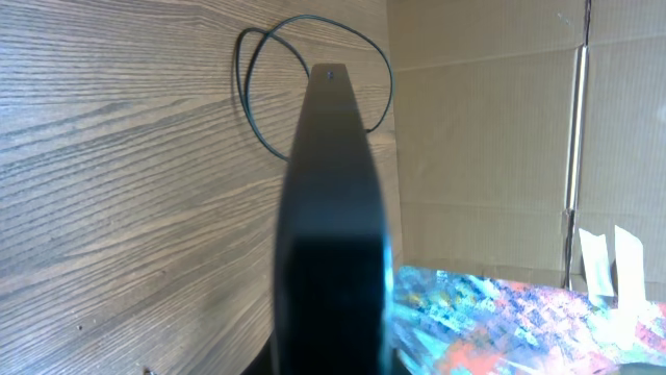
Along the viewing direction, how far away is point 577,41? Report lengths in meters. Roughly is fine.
Approx. 0.74 m
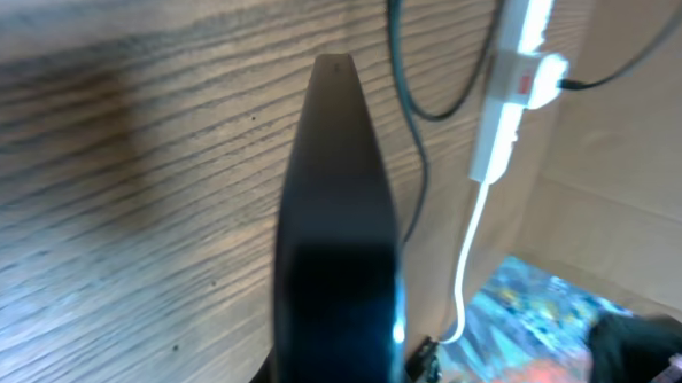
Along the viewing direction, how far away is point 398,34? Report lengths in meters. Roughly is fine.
Approx. 0.24 m
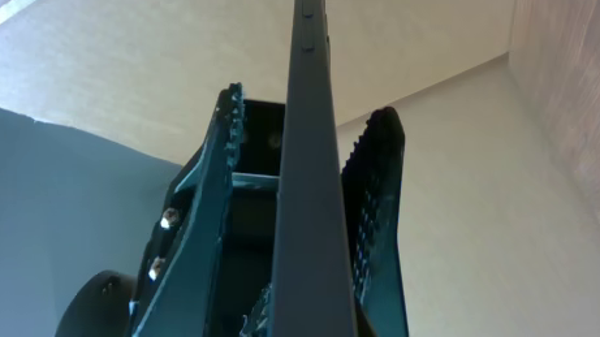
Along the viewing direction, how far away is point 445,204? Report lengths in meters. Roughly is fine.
Approx. 0.94 m
